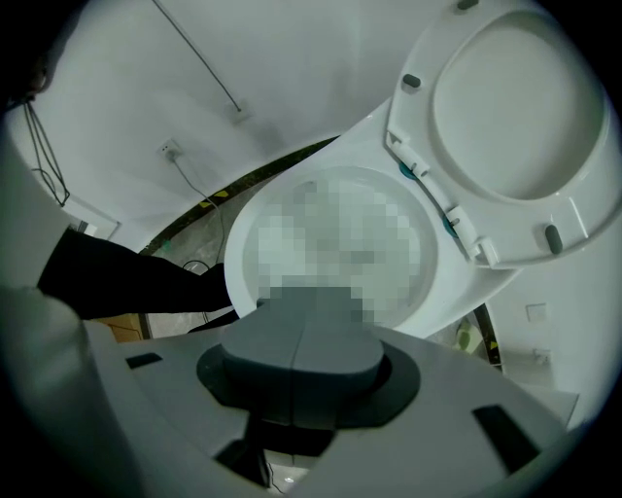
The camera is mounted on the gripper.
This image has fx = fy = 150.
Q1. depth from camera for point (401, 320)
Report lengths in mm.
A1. 192 mm

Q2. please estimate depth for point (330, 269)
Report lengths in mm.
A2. 398 mm

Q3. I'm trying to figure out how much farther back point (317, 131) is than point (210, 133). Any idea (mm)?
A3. 233 mm

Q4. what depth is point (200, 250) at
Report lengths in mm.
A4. 717 mm

